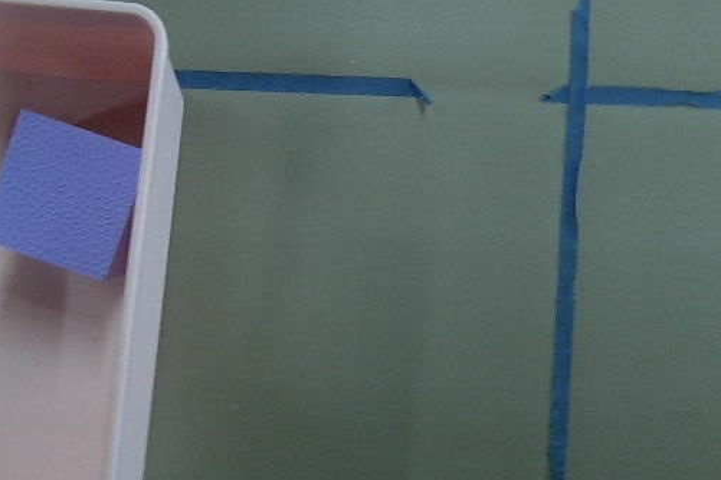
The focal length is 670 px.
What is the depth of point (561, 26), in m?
0.360
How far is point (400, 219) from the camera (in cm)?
35.9
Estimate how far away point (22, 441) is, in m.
0.355
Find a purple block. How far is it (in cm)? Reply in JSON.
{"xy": [61, 203], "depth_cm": 29.6}
